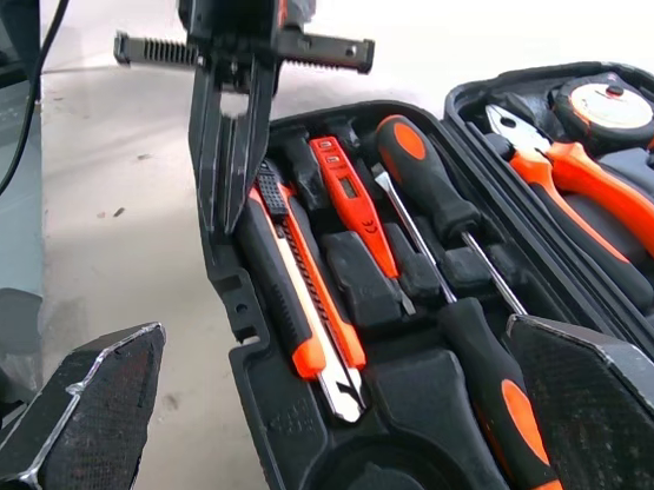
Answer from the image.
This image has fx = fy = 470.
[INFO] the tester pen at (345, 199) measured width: 18 millimetres
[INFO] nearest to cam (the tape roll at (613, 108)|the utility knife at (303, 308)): The utility knife
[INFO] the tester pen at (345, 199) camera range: 234 millimetres
